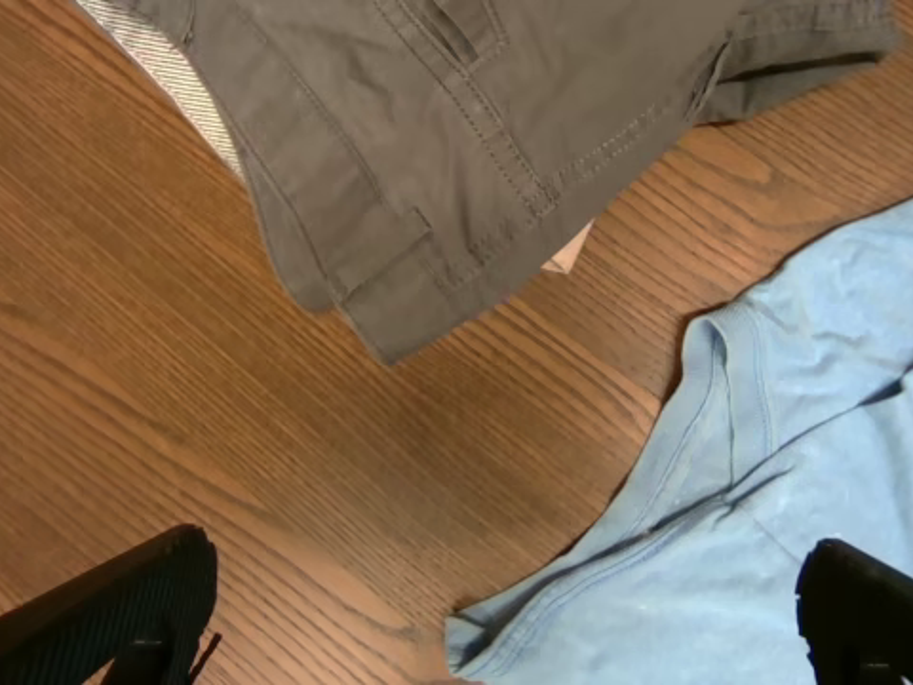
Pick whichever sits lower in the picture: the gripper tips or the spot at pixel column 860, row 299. The gripper tips
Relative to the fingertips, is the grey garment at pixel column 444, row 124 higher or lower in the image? Higher
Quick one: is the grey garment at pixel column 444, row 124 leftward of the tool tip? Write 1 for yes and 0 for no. 1
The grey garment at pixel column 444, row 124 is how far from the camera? 23.9 cm
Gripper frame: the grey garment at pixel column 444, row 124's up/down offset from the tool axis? Up by 4.3 cm
